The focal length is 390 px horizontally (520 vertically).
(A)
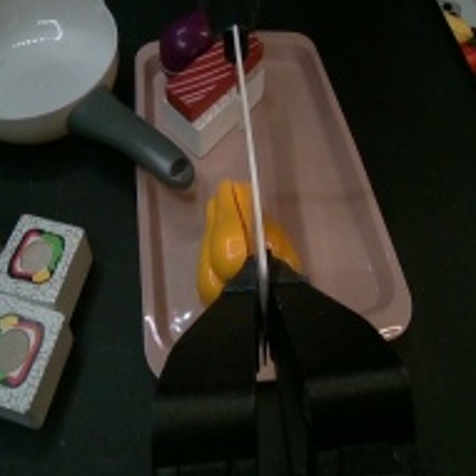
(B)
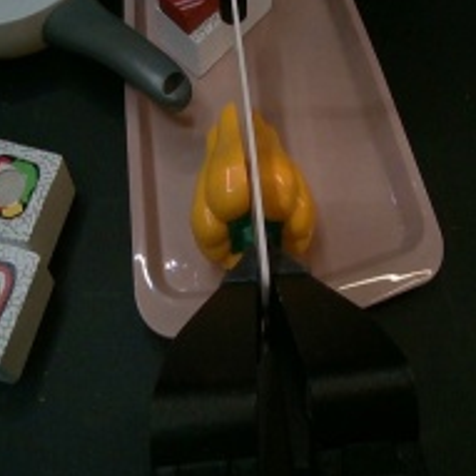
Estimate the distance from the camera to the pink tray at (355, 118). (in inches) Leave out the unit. 8.7
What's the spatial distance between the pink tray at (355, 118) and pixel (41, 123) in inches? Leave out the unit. 6.9
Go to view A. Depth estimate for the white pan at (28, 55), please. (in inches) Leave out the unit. 12.3
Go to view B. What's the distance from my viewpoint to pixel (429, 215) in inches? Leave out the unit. 7.6
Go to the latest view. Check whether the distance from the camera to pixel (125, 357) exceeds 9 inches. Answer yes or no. no
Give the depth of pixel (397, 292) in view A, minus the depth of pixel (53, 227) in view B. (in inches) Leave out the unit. 1.8
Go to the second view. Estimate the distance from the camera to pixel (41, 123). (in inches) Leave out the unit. 8.3
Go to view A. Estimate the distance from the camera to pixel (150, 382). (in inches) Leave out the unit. 8.4
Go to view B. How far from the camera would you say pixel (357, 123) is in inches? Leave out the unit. 8.7
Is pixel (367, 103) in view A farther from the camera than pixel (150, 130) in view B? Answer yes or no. yes
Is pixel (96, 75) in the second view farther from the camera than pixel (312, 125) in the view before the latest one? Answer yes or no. no
